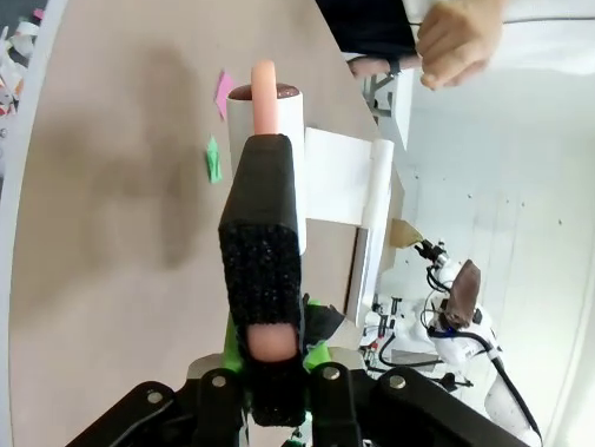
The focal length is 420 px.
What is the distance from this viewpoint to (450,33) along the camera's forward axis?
0.417 meters

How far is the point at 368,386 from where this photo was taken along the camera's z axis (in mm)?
112

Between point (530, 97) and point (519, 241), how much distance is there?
1.434 metres

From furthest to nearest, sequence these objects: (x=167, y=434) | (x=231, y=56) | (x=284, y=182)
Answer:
(x=231, y=56)
(x=284, y=182)
(x=167, y=434)

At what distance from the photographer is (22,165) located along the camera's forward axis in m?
0.147

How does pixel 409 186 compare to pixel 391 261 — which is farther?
pixel 409 186

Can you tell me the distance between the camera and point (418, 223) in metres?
4.240

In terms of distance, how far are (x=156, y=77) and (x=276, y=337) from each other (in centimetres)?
16.9

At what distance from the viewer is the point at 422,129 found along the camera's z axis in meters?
4.367

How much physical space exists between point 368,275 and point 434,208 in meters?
3.305

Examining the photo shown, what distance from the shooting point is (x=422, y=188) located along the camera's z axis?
4286mm

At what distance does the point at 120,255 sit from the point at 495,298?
429.0cm

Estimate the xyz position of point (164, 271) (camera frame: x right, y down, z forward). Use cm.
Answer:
(-8.3, 3.0, 25.6)

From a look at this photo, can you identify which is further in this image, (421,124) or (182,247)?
(421,124)

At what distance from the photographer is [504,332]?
12.522ft

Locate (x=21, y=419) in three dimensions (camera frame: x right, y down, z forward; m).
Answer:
(-0.126, 0.091, 0.153)

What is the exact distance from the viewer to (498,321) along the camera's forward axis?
385.2 cm

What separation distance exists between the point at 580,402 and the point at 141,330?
4.317 m

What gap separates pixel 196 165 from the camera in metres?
0.275

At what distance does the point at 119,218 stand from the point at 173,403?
135 mm

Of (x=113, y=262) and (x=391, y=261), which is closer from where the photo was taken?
(x=113, y=262)

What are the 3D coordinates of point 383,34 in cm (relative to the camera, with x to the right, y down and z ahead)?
(17.0, -36.7, 76.5)

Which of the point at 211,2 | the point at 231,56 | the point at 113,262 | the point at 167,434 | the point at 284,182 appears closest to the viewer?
the point at 167,434
